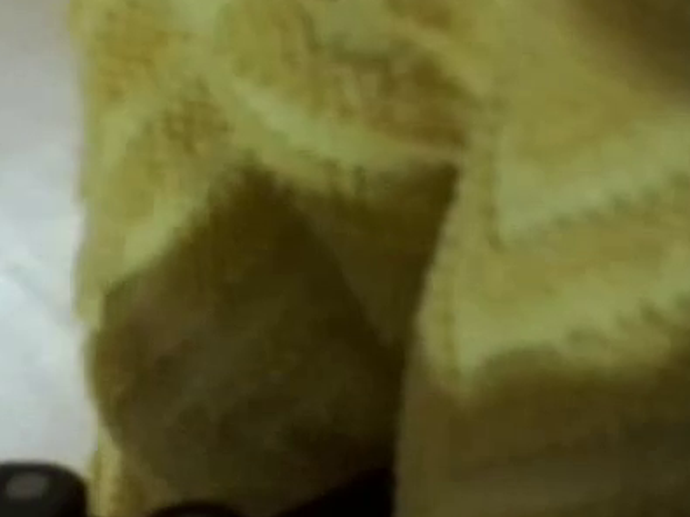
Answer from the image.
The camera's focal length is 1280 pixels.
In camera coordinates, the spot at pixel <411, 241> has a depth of 0.134m.
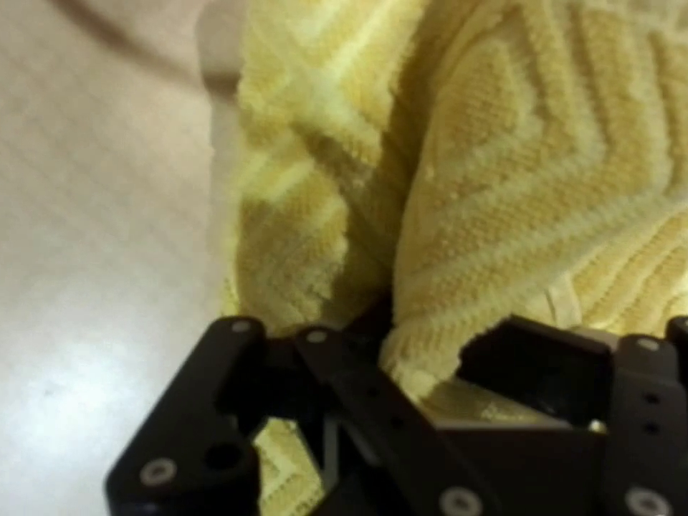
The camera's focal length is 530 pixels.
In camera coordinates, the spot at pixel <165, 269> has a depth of 0.162m.
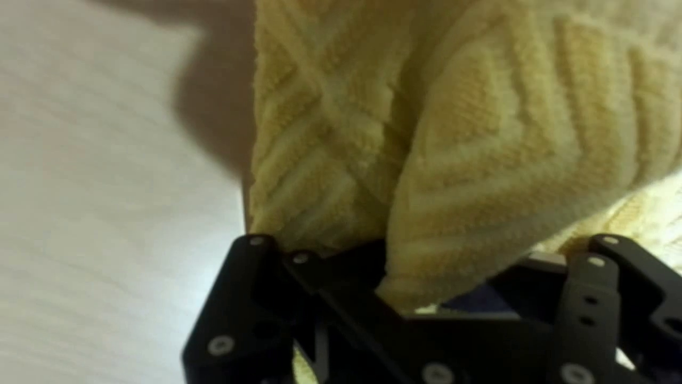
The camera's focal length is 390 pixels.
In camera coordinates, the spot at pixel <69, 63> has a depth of 0.123m.
